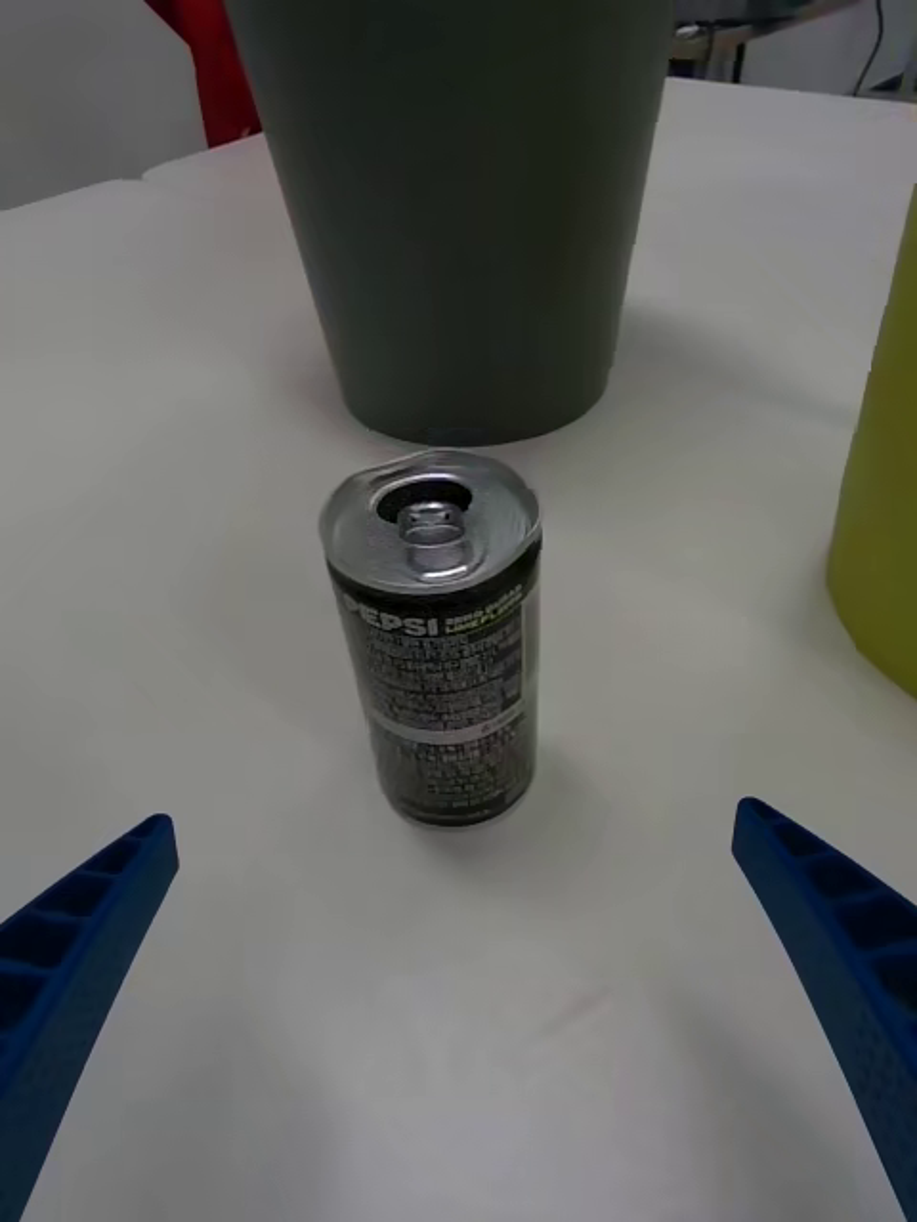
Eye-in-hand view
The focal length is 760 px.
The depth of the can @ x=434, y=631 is 6.5 inches.
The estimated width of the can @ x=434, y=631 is 1.9 inches.
